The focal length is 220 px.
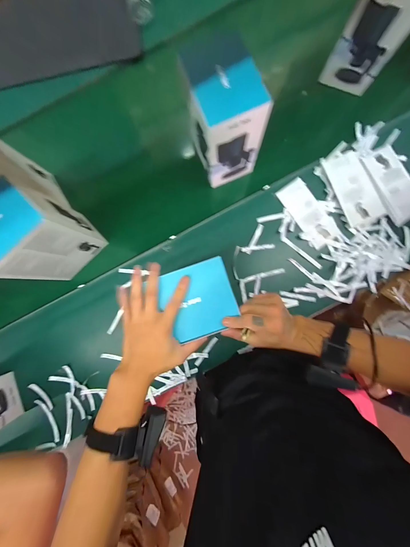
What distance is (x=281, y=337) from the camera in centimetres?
34.3

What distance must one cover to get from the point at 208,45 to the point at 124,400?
914 millimetres

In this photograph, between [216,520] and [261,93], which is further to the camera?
[261,93]

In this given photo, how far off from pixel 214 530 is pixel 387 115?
989 millimetres

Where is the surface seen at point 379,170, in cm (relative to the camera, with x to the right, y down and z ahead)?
(43.8, -25.9, 56.1)

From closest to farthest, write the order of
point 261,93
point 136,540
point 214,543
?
point 214,543 → point 261,93 → point 136,540

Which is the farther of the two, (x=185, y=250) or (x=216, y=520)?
(x=185, y=250)

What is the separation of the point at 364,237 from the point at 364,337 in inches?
13.63

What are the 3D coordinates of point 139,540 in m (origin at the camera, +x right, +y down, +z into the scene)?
(-0.266, 1.088, 0.910)

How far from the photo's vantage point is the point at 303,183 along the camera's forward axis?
582mm

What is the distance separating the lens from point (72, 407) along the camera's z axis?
1.953ft

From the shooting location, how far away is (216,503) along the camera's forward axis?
0.948ft

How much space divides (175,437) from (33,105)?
65.49 inches

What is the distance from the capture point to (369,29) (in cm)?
45.2

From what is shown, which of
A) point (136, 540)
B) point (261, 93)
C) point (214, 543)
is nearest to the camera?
point (214, 543)

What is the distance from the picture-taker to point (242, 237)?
594 millimetres

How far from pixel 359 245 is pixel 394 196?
0.152m

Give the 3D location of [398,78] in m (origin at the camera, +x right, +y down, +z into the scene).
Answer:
(0.508, -0.511, 0.587)

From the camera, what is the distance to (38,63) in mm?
760

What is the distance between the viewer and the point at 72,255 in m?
0.536

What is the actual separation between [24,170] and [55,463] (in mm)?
593

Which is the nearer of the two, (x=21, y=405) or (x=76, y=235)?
(x=76, y=235)

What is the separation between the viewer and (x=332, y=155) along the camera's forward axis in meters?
0.583
